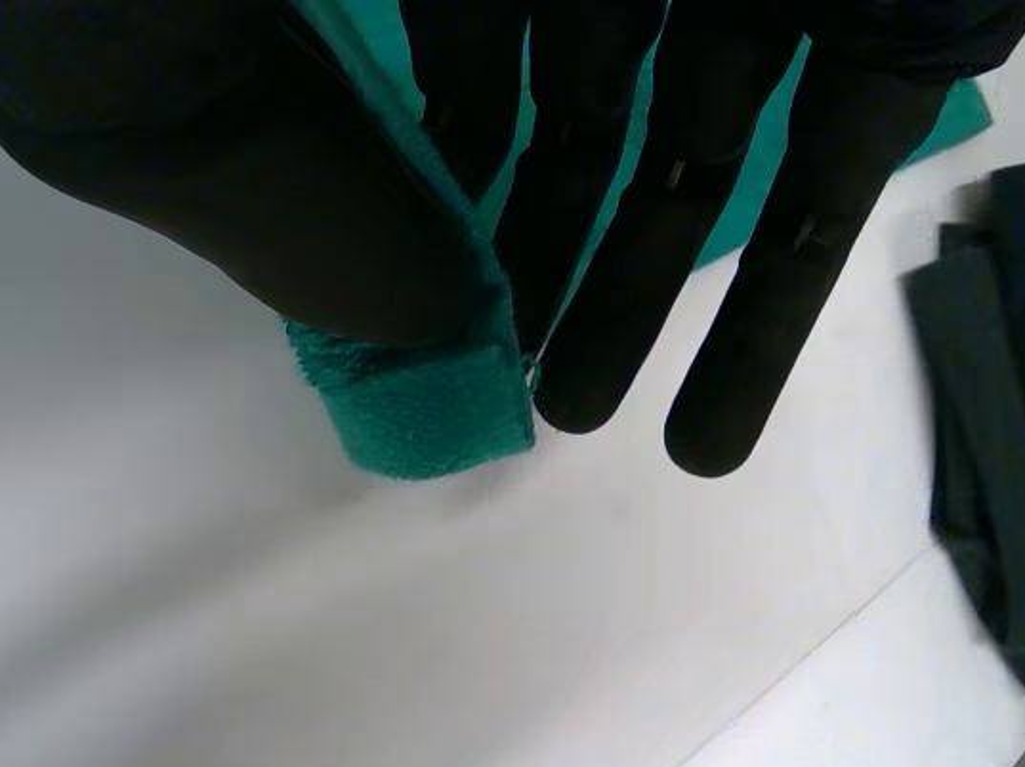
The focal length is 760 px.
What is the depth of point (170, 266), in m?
0.173
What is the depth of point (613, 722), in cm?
23.4
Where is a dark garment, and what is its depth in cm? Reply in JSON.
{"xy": [1016, 466], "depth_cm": 29.4}
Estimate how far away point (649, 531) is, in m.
0.241
